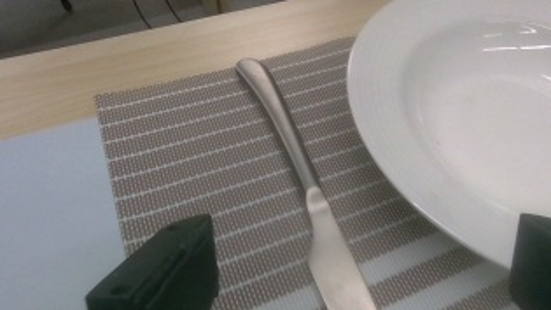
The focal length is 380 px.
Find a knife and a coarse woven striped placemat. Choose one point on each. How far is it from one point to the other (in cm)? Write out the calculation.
Knife: pixel (341, 284), depth ≈ 16.9 cm
Coarse woven striped placemat: pixel (195, 153), depth ≈ 20.2 cm
Offset in the image plane ≈ 10.0 cm
Depth offset = 20.2 - 16.9 = 3.3 cm
Straight-line distance = √(offset in the image plane² + depth offset²) = √(10.0² + 3.3²) = 10.5 cm
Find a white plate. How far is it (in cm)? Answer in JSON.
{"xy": [523, 98], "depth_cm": 23.4}
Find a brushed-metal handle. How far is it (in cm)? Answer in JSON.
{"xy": [254, 72], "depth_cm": 22.7}
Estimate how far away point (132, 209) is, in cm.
18.2
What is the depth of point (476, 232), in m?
0.153
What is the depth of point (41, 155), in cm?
19.3
